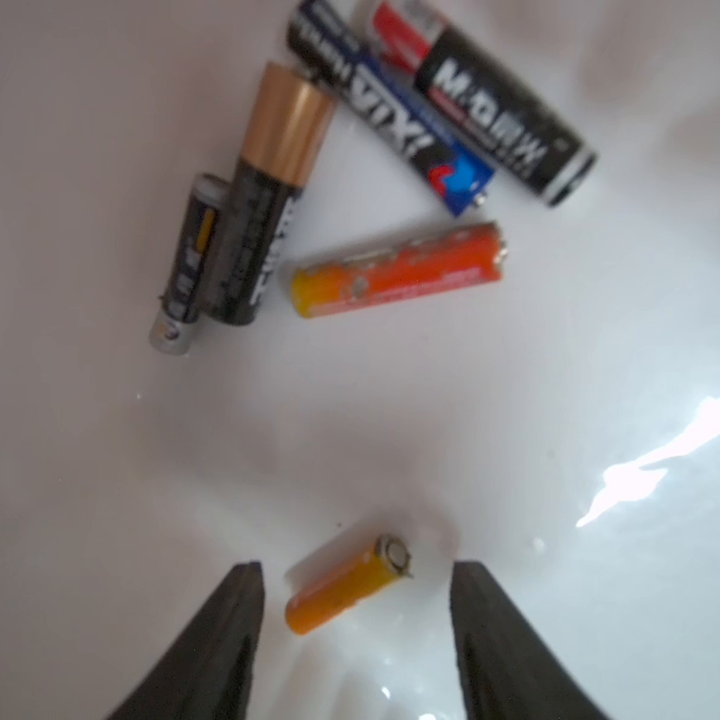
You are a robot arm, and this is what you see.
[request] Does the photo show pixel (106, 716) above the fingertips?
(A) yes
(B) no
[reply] (B) no
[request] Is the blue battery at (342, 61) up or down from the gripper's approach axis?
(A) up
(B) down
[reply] (A) up
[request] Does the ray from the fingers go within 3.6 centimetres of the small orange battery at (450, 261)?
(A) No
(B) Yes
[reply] (A) No
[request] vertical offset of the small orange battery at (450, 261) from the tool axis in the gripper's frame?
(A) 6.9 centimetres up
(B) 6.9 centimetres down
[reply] (A) 6.9 centimetres up
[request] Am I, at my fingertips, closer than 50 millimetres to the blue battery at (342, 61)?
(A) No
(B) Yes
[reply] (A) No
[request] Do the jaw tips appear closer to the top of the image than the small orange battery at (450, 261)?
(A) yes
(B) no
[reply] (B) no
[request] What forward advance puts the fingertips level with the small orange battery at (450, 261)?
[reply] 1.2 centimetres
